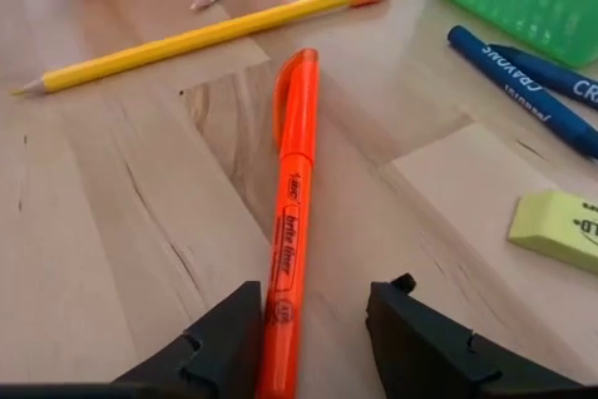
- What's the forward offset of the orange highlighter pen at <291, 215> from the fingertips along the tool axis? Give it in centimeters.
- 0.9 cm
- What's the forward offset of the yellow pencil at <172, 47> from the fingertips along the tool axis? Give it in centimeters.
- 8.3 cm
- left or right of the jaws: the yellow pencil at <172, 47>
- left
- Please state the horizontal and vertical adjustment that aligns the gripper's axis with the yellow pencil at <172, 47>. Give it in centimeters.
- 5.6 cm to the left / 6.7 cm up
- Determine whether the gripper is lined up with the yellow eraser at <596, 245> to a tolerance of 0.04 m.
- no
